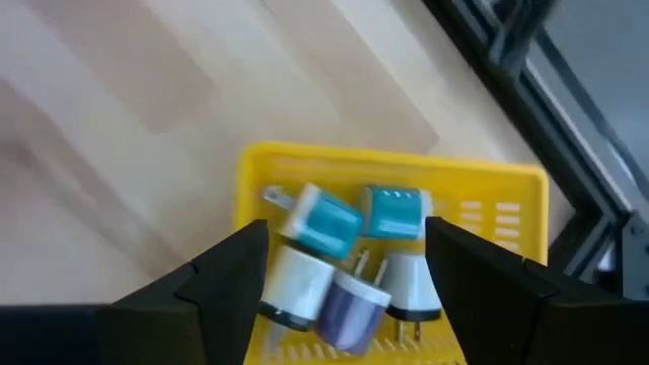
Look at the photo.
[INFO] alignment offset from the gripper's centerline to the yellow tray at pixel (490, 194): 88 millimeters right, 20 millimeters down
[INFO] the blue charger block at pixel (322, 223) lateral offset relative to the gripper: 11 millimeters left
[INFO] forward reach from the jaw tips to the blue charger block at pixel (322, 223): 43 millimeters
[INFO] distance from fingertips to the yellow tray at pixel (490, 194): 122 millimeters
